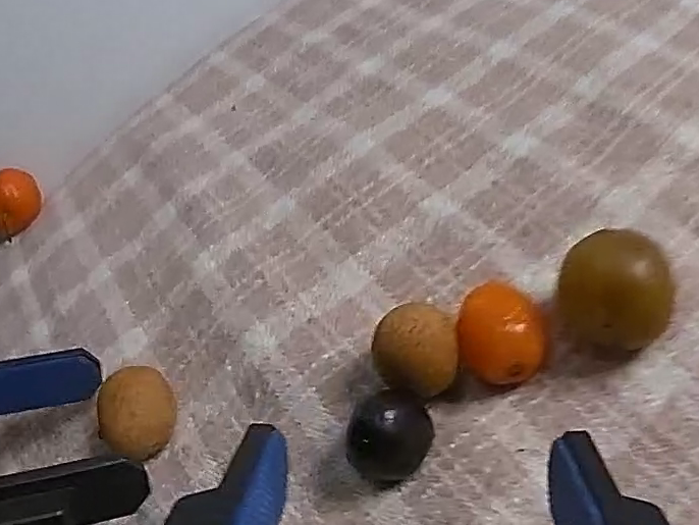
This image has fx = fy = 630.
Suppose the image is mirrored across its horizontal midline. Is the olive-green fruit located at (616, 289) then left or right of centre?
right
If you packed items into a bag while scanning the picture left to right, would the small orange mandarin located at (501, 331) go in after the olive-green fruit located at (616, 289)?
no
